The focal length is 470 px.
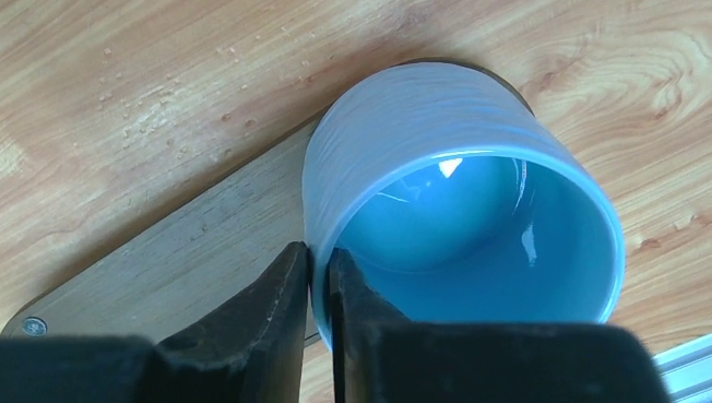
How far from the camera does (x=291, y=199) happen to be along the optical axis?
0.223m

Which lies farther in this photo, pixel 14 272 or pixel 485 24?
pixel 14 272

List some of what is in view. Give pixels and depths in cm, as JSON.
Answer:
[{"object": "light blue mug", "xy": [458, 210], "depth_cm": 20.0}]

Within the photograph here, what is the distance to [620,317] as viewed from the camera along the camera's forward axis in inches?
11.45

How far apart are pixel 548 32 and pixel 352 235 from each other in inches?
5.11

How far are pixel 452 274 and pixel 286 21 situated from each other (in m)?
0.132

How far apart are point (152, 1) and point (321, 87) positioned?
83mm

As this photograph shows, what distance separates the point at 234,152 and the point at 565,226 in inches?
5.97

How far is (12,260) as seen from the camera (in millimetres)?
247

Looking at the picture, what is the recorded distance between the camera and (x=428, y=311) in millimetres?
183

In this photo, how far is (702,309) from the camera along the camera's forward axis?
292 mm

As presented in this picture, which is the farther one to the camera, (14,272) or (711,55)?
(14,272)

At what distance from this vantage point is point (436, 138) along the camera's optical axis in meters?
0.128

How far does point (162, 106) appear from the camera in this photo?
8.59 inches

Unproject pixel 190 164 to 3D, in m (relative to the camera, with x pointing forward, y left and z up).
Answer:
(0.231, 0.083, 0.019)

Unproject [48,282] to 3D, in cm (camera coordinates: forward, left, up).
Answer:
(25.3, 17.2, -4.5)

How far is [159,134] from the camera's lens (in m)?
0.224

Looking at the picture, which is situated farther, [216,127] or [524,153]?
[216,127]
